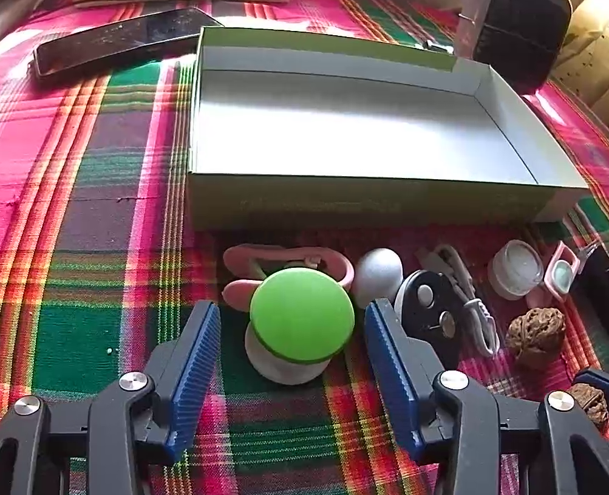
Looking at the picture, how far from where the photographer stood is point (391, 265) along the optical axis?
0.142 metres

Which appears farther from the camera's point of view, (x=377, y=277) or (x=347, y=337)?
(x=377, y=277)

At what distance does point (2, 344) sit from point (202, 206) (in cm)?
10.5

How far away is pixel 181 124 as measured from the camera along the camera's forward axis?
204 millimetres

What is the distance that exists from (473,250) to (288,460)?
5.51 inches

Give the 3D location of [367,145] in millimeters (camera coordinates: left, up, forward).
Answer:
(-39, 62, 220)

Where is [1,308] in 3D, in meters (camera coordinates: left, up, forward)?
(0.128, -0.029, 0.119)

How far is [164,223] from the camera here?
0.162 m

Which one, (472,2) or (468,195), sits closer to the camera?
(468,195)

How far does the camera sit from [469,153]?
0.240 m

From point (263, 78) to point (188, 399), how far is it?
22.3 cm

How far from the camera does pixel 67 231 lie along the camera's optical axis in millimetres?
149

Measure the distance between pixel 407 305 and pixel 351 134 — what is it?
0.426ft

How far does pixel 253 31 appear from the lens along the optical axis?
22.1 cm

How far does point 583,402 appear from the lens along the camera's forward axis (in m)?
0.132

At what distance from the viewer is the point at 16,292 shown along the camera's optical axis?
0.126 m

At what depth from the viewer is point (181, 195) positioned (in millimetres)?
173

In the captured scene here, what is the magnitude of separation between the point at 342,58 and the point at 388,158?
0.093m

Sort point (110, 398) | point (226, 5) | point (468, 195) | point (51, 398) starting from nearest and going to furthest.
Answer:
point (110, 398), point (51, 398), point (468, 195), point (226, 5)

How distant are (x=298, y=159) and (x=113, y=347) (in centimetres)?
13.4

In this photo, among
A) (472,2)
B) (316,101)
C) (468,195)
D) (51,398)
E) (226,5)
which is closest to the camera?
(51,398)

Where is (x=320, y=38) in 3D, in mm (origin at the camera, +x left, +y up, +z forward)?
(-12, 146, 234)
